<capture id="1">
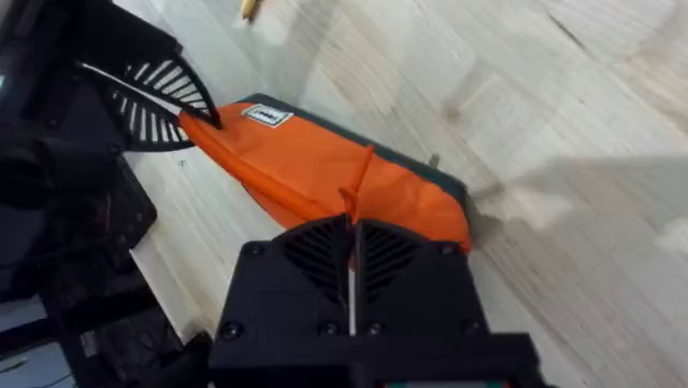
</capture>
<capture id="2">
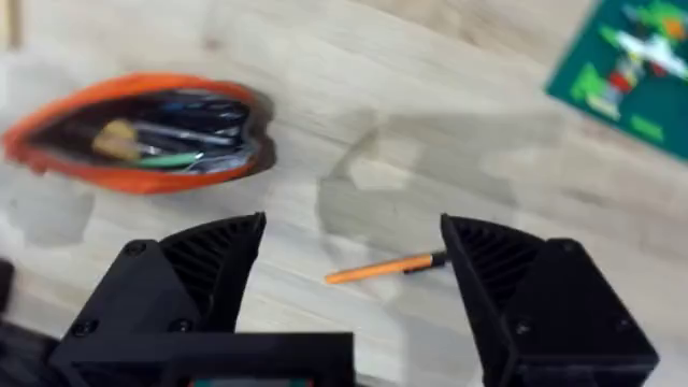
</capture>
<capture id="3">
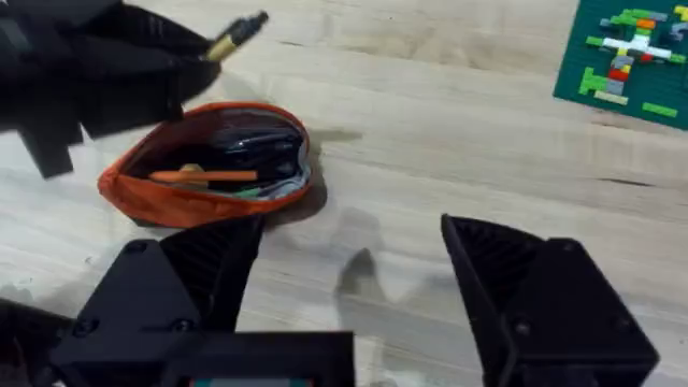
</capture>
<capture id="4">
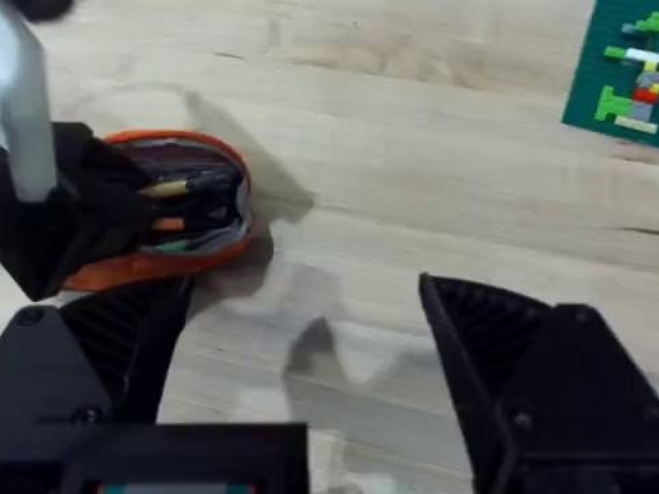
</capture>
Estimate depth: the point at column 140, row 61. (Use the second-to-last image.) 0.206 m from the camera.
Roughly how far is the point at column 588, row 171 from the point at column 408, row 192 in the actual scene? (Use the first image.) They're about 0.117 m apart.
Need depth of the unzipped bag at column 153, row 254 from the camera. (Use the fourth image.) About 0.380 m from the camera.
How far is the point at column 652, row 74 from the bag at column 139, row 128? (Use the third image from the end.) Somewhere around 0.484 m.
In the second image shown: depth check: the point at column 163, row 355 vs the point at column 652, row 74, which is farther the point at column 652, row 74
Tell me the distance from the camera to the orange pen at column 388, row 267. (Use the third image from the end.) About 0.408 m from the camera.
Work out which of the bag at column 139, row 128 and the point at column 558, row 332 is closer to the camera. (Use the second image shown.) It looks like the point at column 558, row 332 is nearer.
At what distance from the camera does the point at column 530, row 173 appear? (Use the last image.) I'd estimate 0.440 m.
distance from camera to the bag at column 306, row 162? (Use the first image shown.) Its depth is about 0.249 m.
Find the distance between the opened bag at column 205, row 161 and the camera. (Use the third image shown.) 0.436 m or so.
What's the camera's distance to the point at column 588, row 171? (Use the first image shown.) About 0.247 m from the camera.
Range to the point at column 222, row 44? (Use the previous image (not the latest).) Estimated at 0.256 m.
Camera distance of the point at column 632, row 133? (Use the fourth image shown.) Maybe 0.437 m.
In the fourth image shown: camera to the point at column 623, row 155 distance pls 0.437 m, roughly.
